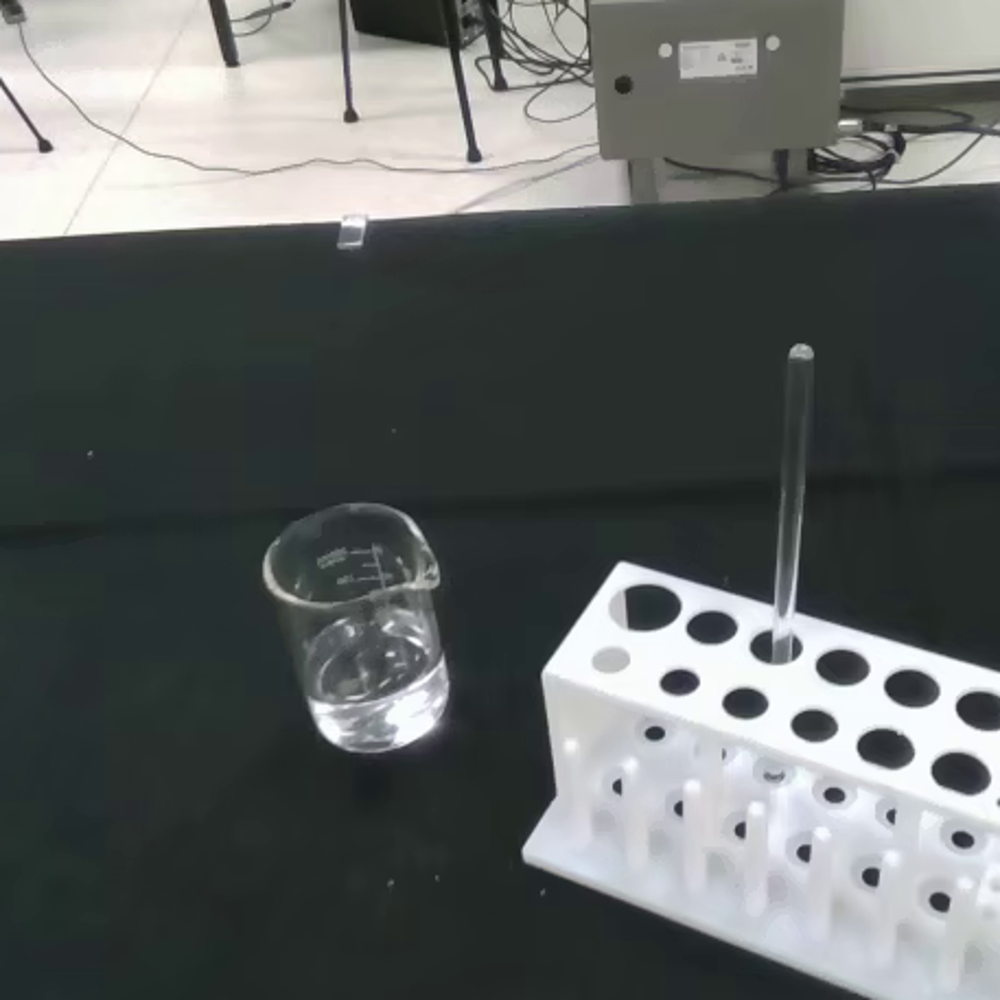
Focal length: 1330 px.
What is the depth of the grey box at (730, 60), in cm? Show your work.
Real span ≈ 43.8 cm
Opposite edges: (594, 60), (841, 60)
Span in pixels = 841 - 594 = 247 px
Depth = focal length * real span / span in pixels = 1330 * 43.8 / 247 = 235.8 cm
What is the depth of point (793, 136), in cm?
246.5
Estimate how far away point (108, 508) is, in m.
0.759
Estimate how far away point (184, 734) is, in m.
0.631
